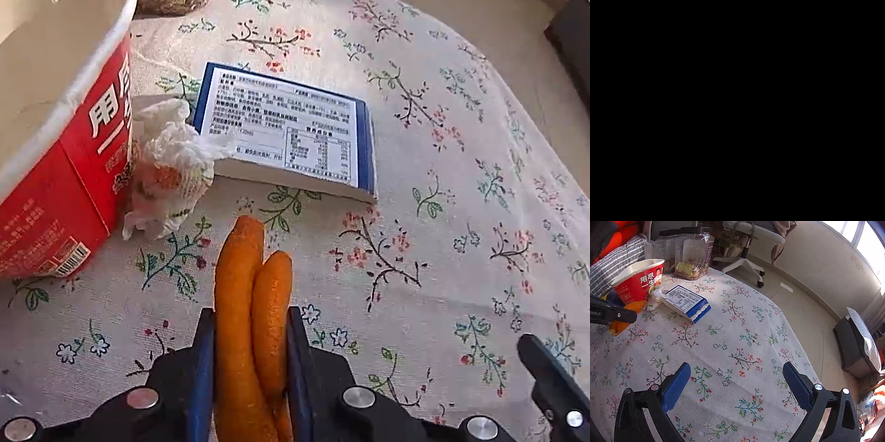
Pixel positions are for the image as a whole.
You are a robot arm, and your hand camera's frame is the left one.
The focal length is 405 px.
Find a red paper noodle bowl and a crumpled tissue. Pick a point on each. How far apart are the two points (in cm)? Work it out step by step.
Red paper noodle bowl: at (10, 131), depth ~ 17.8 cm
Crumpled tissue: at (168, 163), depth ~ 15.6 cm
Offset in the image plane ~ 9.4 cm
Depth offset = 17.8 - 15.6 = 2.2 cm
Distance = sqrt(offset in the image plane**2 + depth offset**2) = sqrt(9.4**2 + 2.2**2) = 9.7 cm
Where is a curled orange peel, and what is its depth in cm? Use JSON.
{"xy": [253, 347], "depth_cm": 10.4}
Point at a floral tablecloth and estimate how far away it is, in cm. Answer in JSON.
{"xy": [454, 196], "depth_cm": 22.8}
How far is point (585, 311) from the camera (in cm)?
21.9
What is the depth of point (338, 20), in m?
0.270
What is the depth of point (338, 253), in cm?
19.7
